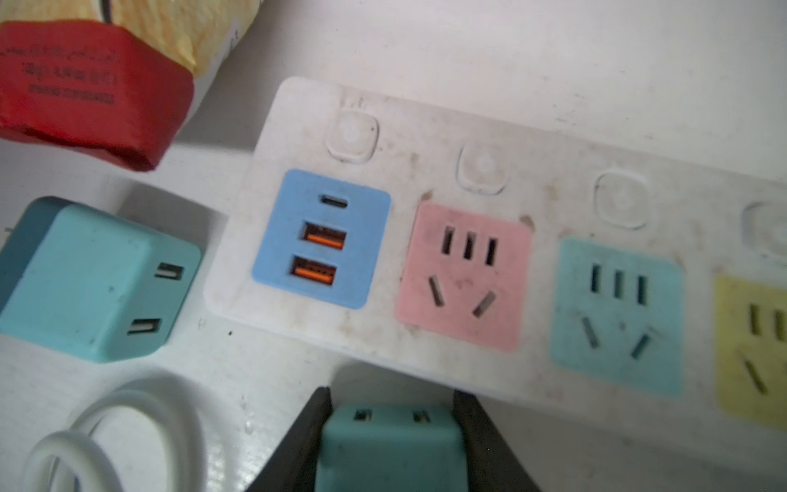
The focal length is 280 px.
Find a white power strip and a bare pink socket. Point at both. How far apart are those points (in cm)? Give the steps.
White power strip: at (575, 190), depth ≈ 8.3 cm
Bare pink socket: at (460, 296), depth ≈ 7.6 cm
Offset in the image plane ≈ 4.6 cm
Depth offset = 8.3 - 7.6 = 0.7 cm
Distance = √(offset in the image plane² + depth offset²) = √(4.6² + 0.7²) = 4.7 cm
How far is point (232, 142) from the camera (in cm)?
12.2
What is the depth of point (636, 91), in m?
0.123
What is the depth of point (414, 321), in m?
0.075
